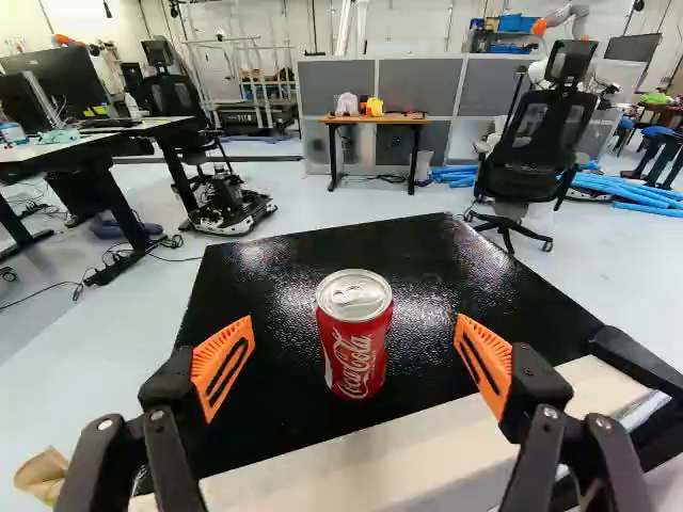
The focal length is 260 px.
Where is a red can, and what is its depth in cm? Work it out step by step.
Location: (354, 357)
Edges: (318, 334), (387, 334)
Apparent size = 387 - 318 = 69 px
Real size ~ 5.1 cm
Distance from the camera = focal length * real size / apparent size = 260 * 5.1 / 69 = 19.2 cm
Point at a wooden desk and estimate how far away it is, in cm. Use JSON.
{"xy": [384, 120], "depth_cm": 227.5}
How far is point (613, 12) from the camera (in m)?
5.19
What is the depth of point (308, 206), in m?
2.50
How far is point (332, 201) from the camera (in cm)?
259.4
